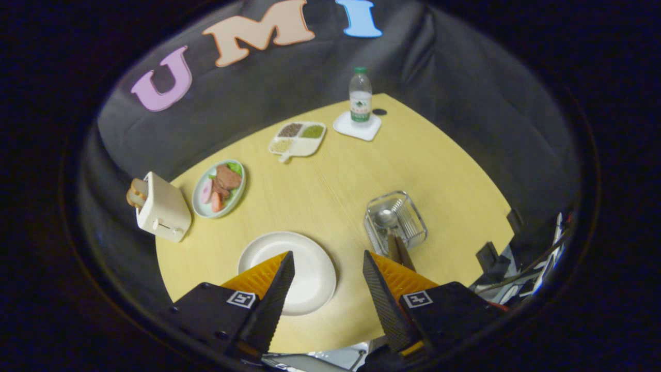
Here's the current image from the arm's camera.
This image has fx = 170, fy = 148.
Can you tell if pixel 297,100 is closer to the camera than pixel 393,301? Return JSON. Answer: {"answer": false}
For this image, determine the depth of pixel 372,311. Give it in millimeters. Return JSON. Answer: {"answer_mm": 228}
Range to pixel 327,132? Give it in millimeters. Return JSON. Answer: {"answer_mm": 512}
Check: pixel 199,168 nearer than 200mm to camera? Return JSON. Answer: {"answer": false}
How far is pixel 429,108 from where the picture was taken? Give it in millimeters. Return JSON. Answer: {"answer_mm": 799}
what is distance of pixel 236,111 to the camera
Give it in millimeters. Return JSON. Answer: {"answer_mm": 493}
